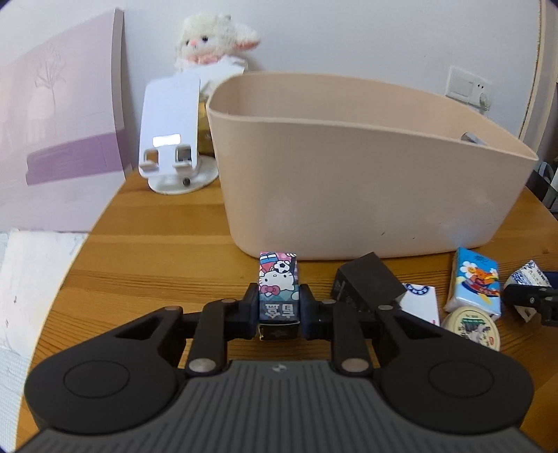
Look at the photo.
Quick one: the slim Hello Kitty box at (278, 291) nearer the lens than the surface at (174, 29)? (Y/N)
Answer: Y
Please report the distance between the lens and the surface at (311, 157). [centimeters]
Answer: 13.3
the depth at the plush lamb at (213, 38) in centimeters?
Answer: 35.5
